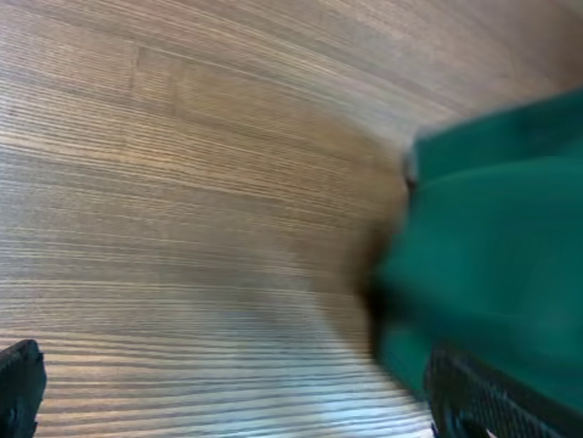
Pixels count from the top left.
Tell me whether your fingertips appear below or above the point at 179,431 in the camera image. Above.
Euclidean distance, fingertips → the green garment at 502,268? 0.239m.
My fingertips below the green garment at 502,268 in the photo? Yes.
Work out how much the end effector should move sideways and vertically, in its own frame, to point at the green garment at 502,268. Right by 0.175m; down by 0.070m.
